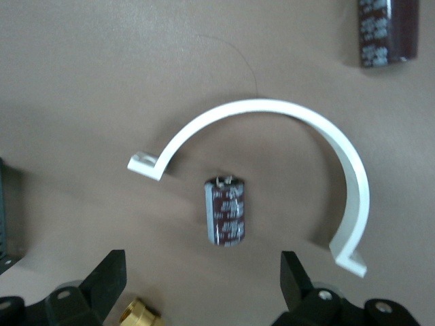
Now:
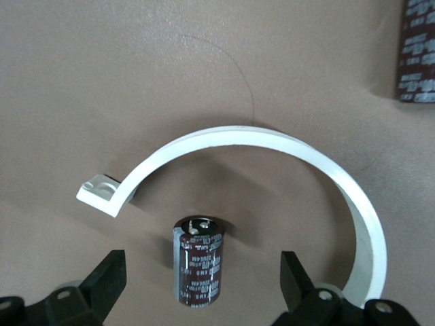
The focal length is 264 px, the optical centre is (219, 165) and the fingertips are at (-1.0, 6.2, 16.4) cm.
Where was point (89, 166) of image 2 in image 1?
[130, 146]
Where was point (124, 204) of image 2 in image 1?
[165, 169]
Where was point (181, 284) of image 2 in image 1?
[215, 228]
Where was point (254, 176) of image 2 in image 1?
[263, 139]
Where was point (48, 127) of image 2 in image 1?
[94, 119]
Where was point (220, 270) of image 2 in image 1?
[244, 215]
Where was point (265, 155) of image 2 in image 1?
[270, 120]
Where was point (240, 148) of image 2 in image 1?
[251, 115]
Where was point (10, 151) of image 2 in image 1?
[64, 142]
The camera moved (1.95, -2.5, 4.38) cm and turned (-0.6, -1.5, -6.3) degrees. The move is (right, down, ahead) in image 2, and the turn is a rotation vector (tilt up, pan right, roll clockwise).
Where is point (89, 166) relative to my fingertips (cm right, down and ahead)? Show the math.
Same point in image 1: (130, 146)
Lens distortion: small
Corrected for the turn = (130, 146) rotated by (0.6, 1.5, 6.3) degrees = (140, 134)
Disparity in x = 140 - 89 = 51 px
Pixels from centre = 140 - 219 = -79 px
Depth = (focal length * move right - pixels from centre * move ahead) / disparity = (264 * 1.95 - (-79) * 4.38) / 51 = (514.8 - (-346.02)) / 51 = 860.82 / 51 = 16.9 cm
Right of the camera = (x - centre x) * depth / focal length = (89 - 219) * 16.9 / 264 = -8.3 cm
Down from the camera = (y - centre y) * depth / focal length = (166 - 165) * 16.9 / 264 = 0.1 cm
From the fingertips = (right, down, depth) - fingertips = (-8.3, 0.1, 16.9) - (-1.0, 6.2, 16.4) = (-7.3, -6.1, 0.5) cm
Between the fingers? no
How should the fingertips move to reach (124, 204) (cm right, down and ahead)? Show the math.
Same point in image 1: (165, 169)
Lens distortion: small
Corrected for the turn = (165, 169) rotated by (0.6, 1.5, 6.3) degrees = (172, 161)
Disparity in x = 172 - 124 = 48 px
Pixels from centre = 172 - 219 = -47 px
Depth = (focal length * move right - pixels from centre * move ahead) / disparity = (264 * 1.95 - (-47) * 4.38) / 48 = (514.8 - (-205.86)) / 48 = 720.66 / 48 = 15.0 cm
Right of the camera = (x - centre x) * depth / focal length = (124 - 219) * 15.0 / 264 = -5.4 cm
Down from the camera = (y - centre y) * depth / focal length = (204 - 165) * 15.0 / 264 = 2.2 cm
From the fingertips = (right, down, depth) - fingertips = (-5.4, 2.2, 15.0) - (-1.0, 6.2, 16.4) = (-4.4, -4.0, -1.4) cm
Between the fingers? no
